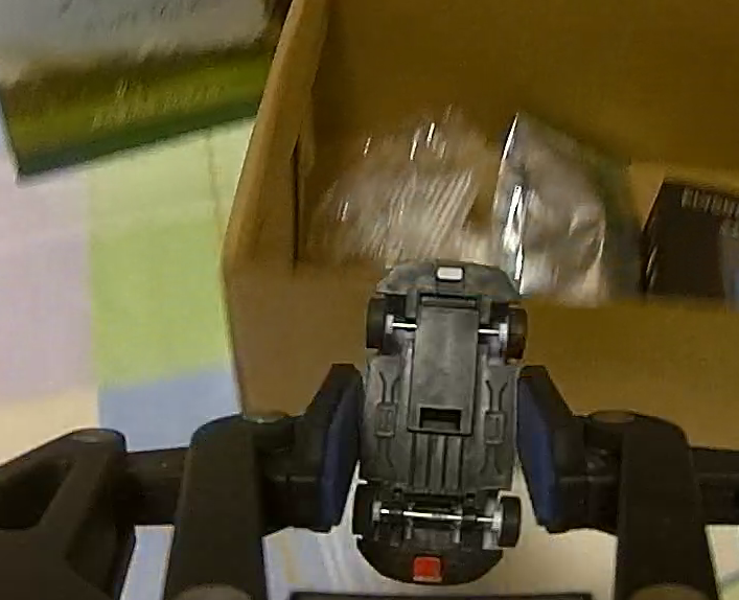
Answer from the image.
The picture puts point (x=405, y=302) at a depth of 5.9 inches.
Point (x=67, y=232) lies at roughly 15.3 inches from the camera.
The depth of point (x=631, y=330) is 9.1 inches.
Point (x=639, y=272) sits 14.1 inches from the camera.
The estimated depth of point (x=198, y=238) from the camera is 15.5 inches.
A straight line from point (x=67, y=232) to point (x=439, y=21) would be 8.8 inches long.
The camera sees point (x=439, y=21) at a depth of 14.9 inches.
